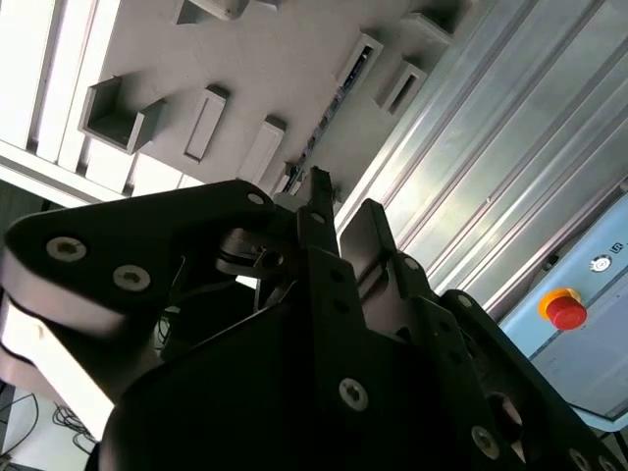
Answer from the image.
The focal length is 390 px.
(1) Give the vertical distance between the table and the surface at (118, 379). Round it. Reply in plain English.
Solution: Its height is 25 centimeters.
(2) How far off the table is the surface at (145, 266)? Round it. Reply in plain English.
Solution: It's 24 centimeters up.
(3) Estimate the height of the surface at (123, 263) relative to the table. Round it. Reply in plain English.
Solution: It's 24 centimeters up.
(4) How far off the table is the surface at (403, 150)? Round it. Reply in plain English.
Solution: Its height is 0 centimeters.
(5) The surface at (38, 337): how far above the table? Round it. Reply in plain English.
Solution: Its height is 25 centimeters.
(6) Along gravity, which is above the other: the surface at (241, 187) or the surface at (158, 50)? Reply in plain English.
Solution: It's the surface at (241, 187).
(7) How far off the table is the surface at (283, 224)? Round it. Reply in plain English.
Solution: Its height is 19 centimeters.
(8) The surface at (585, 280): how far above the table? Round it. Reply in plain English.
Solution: Its height is 4 centimeters.
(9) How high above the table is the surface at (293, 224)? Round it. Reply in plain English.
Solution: It's 19 centimeters up.
